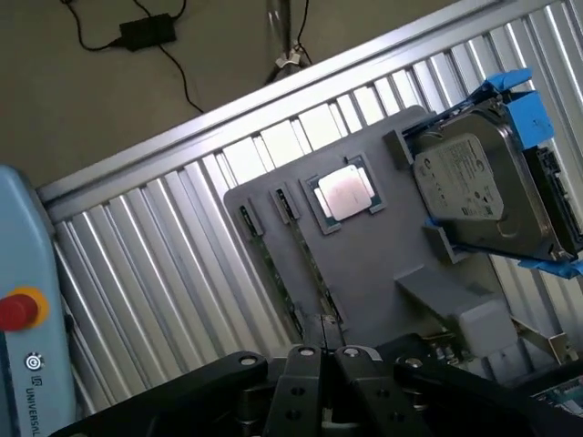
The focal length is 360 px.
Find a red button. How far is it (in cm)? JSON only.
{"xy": [19, 309], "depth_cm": 28.8}
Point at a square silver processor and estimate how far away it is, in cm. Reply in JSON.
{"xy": [344, 193], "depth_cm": 32.3}
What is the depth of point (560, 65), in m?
0.342
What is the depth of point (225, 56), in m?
1.154
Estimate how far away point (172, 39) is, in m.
1.147
